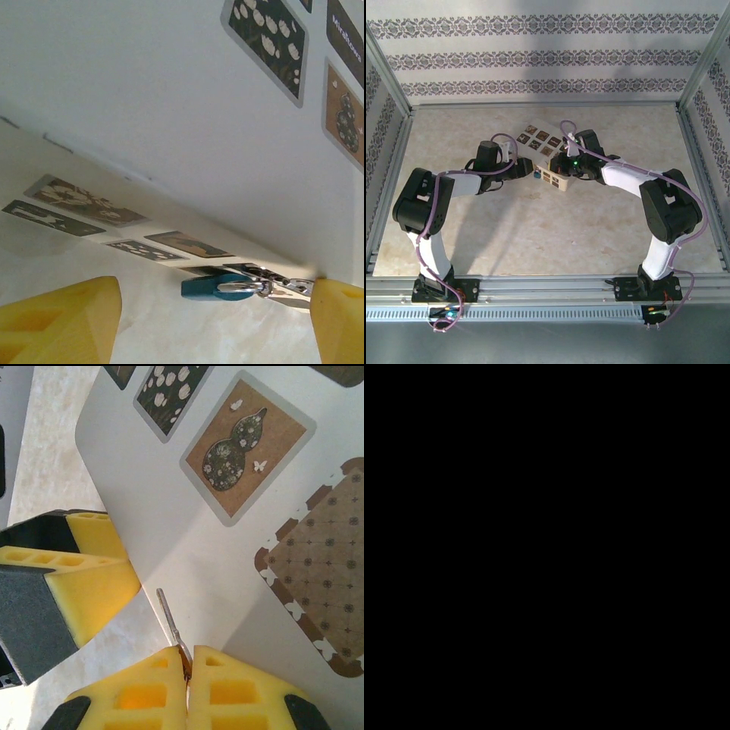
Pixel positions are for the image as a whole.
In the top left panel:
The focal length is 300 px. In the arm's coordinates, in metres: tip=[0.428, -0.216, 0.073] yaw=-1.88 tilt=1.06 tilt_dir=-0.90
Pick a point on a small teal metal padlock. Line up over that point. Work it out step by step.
Small teal metal padlock: pixel (209, 287)
Spot straight below the gripper: (127, 292)
Offset right in the picture ≈ 0.022 m
Offset up in the picture ≈ 0.002 m
Picture right, in the arm's axes = (cos(yaw), sin(yaw)) = (cos(-1.88), sin(-1.88)) = (-0.304, -0.953)
Picture up, in the arm's axes = (-sin(yaw), cos(yaw)) = (0.953, -0.304)
Move = offset right × picture right + offset up × picture up = 0.022 × (-0.304, -0.953) + 0.002 × (0.953, -0.304) = (-0.005, -0.022) m
New position = tip + move = (0.428, -0.216) + (-0.005, -0.022) = (0.423, -0.238) m
Length of the move = √((-0.005)² + (-0.022)²) = 0.023 m
Lined up before moving (within 0.02 m)? 0.023 ≥ 0.02, so no
